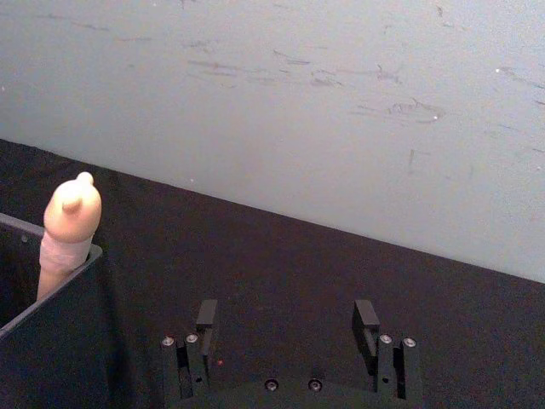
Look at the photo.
(1) Determine whether the point at (244,197) is located at a distance greater than 8 inches from the camera. Return a boolean.
Solution: True
(2) Determine whether the point at (505,66) is located at a distance greater than 20 inches from the camera. Return a boolean.
Solution: False
(3) Determine whether the point at (337,124) is located at a distance greater than 8 inches from the camera. Return a boolean.
Solution: True
